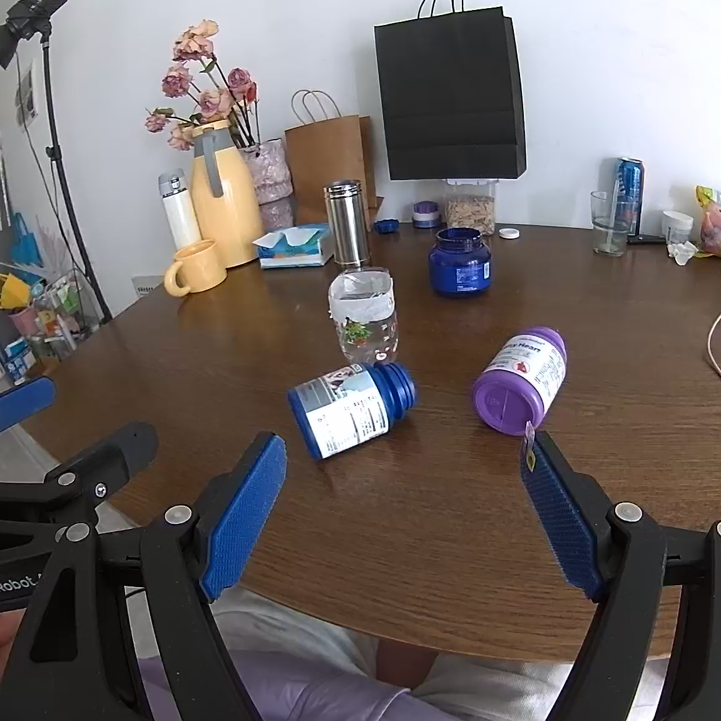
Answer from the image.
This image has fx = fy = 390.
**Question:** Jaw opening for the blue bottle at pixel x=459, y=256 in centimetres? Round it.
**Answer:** 8 centimeters

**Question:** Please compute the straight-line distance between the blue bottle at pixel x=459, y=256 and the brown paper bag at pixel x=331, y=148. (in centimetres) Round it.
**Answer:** 46 centimeters

